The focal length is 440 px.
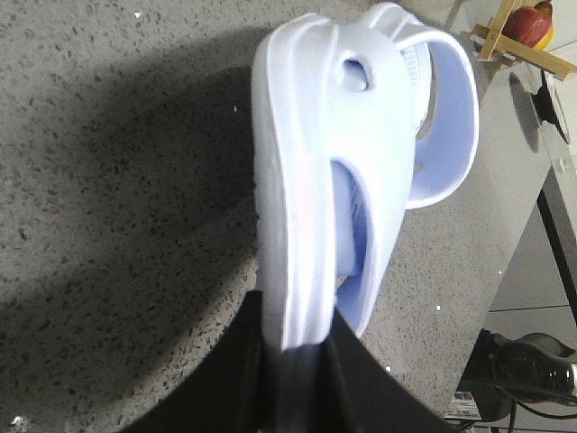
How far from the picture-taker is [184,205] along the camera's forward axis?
0.202 meters

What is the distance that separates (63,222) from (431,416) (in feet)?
0.456

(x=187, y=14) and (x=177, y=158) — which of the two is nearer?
(x=177, y=158)

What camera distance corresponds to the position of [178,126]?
212 millimetres

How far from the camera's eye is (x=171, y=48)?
8.69 inches

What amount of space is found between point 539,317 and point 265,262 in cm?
152.3

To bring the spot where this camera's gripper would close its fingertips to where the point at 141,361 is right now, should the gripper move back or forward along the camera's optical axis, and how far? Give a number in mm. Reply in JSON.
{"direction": "forward", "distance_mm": 51}

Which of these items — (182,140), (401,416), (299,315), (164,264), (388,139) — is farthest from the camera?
(182,140)

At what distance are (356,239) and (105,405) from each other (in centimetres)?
10.3

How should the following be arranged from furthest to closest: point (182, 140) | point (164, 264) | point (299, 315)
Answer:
point (182, 140)
point (164, 264)
point (299, 315)

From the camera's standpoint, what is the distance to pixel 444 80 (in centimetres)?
22.6

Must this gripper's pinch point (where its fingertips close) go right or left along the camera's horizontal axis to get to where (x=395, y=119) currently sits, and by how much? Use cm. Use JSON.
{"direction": "right", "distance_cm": 3.8}

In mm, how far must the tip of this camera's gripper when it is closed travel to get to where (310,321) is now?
30

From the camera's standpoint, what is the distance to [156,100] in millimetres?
205

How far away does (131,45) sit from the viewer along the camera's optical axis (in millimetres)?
202

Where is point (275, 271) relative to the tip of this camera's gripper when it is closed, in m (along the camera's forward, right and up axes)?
(-0.028, -0.002, 0.018)

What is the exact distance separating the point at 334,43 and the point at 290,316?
89 millimetres

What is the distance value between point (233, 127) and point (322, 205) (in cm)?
15.7

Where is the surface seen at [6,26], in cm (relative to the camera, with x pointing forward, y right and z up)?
(16.0, -10.1, 6.2)

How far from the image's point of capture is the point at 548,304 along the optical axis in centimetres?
133.5

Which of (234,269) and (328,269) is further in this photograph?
(234,269)

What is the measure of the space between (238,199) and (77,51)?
9.7 centimetres

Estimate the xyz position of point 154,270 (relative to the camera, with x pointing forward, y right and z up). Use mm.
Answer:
(182, -55, -29)

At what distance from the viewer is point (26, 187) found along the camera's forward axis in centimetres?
15.2

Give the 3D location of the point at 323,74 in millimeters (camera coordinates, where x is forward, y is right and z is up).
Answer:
(119, 9, 33)

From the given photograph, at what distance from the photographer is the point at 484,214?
0.585 metres
